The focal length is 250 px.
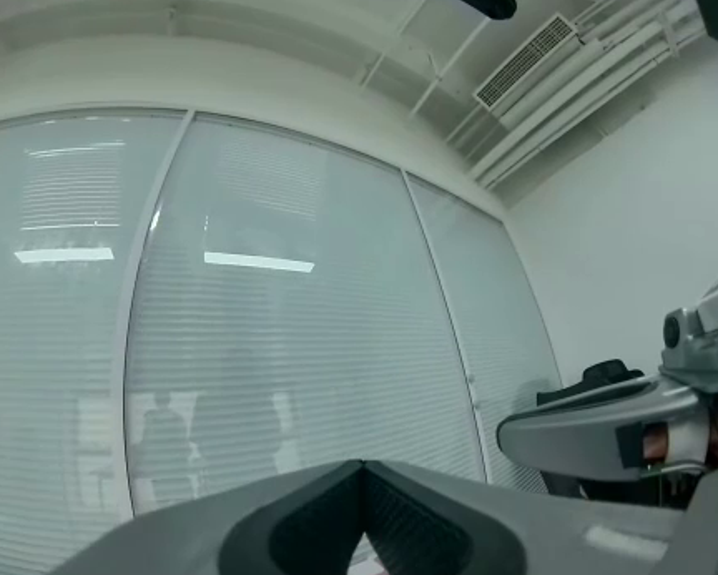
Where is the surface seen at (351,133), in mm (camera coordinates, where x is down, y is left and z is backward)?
(-836, 39, -1292)

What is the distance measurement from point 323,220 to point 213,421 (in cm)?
70.3

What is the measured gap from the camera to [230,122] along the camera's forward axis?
910mm

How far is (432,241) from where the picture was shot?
1.163 m

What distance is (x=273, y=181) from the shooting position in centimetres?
85.7

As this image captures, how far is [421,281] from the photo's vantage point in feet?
3.199

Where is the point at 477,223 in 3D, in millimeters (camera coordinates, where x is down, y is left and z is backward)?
(-440, -775, -1576)

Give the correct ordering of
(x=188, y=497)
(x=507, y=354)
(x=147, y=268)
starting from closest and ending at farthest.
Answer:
1. (x=188, y=497)
2. (x=147, y=268)
3. (x=507, y=354)

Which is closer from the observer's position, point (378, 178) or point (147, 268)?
point (147, 268)

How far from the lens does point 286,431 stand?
49.6cm

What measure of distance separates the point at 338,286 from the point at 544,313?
5.225 feet

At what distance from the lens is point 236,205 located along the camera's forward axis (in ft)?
2.415

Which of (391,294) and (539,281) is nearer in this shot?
(391,294)

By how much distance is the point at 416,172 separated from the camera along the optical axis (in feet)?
4.705

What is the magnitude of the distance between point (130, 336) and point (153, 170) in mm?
538

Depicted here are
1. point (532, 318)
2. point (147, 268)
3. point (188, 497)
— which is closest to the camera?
point (188, 497)

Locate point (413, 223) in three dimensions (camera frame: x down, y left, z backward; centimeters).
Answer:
(-29.9, -24.6, -114.9)

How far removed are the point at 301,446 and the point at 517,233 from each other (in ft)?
7.081

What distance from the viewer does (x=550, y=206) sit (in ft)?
5.569

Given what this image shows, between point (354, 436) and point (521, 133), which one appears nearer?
point (354, 436)

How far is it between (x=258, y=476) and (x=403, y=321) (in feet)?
2.038

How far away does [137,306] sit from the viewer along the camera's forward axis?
1.526 feet

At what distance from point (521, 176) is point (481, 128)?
1.769ft
